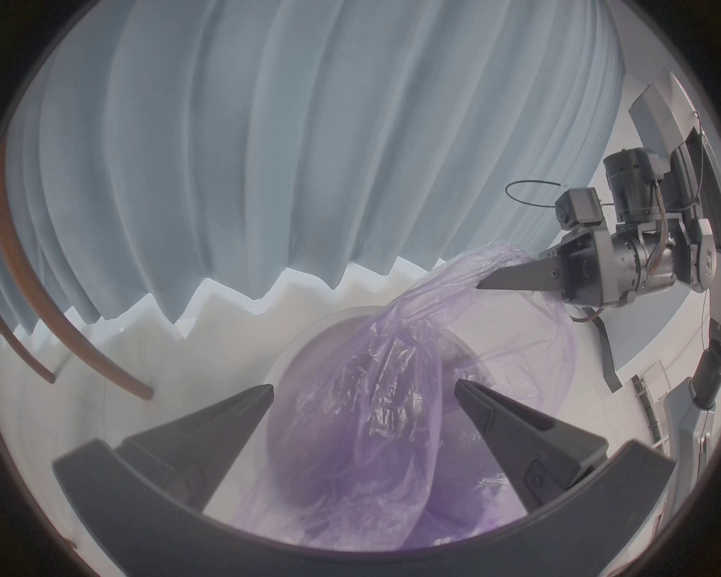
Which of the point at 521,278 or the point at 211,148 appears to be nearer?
the point at 521,278

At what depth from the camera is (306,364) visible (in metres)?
0.148

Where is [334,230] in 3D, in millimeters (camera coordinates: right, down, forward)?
(-54, -123, 398)

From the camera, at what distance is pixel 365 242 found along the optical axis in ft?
1.714

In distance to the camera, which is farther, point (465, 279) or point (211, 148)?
point (211, 148)

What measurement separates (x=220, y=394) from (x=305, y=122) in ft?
1.674

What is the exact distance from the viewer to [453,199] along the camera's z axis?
51.0 centimetres

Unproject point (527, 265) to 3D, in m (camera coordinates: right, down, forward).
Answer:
(0.122, -0.017, 0.114)

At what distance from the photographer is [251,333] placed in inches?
14.91

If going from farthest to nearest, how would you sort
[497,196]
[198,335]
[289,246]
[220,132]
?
[497,196], [289,246], [198,335], [220,132]

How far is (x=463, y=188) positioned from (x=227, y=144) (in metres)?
0.569

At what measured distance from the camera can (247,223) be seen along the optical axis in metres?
0.285

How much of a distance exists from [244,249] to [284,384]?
0.945ft

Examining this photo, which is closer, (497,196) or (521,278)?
(521,278)

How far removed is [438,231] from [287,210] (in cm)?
45.2

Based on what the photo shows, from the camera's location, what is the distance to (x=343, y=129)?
27.3cm

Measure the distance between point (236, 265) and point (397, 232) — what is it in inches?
15.00

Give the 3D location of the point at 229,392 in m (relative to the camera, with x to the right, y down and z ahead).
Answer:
(-0.235, 0.186, 0.285)

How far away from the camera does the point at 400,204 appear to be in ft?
1.430

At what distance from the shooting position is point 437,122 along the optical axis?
0.303 m

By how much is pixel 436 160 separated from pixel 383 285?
1.252 feet

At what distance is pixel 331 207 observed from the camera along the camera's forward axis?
0.370 meters

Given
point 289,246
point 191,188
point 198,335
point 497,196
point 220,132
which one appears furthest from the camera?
point 497,196
